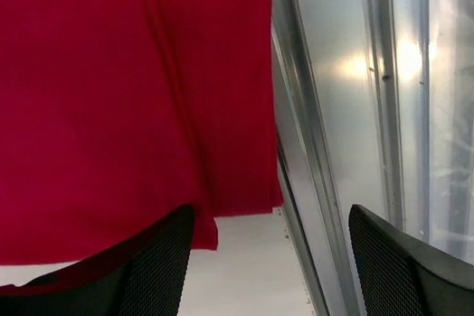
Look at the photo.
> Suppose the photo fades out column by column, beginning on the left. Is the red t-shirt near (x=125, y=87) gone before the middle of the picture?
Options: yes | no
yes
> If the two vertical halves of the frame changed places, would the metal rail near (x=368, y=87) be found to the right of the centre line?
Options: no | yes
no
